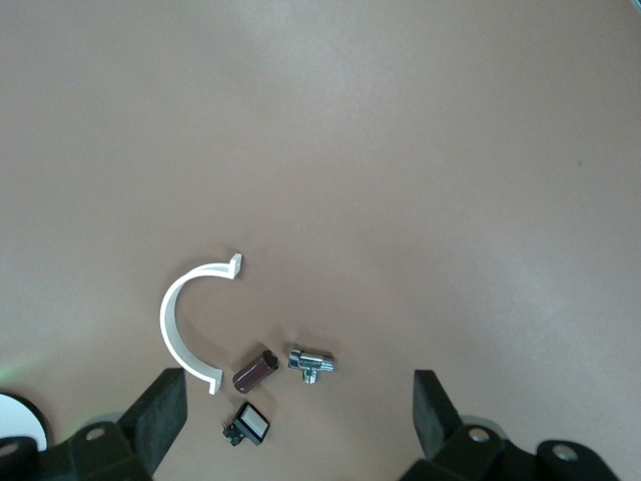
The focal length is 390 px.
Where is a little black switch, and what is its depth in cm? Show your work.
Pixel: (247, 426)
Endpoints: (231, 444), (262, 413)
Apparent span = sqrt((262 - 231)**2 + (444 - 413)**2) = 44 px
True span ~ 6.2 cm
Depth = focal length * true span / apparent span = 390 * 6.2 / 44 = 55.0 cm
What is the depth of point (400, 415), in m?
0.52
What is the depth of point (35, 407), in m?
0.61
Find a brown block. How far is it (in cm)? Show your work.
Pixel: (255, 370)
Endpoints: (236, 387), (275, 356)
Apparent span = sqrt((275 - 236)**2 + (387 - 356)**2) = 50 px
True span ~ 6.7 cm
Depth = focal length * true span / apparent span = 390 * 6.7 / 50 = 52.3 cm
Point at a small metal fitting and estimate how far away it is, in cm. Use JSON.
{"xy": [311, 364], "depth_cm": 50.0}
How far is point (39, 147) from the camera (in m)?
0.50
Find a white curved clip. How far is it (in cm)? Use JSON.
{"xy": [168, 320], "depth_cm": 52.0}
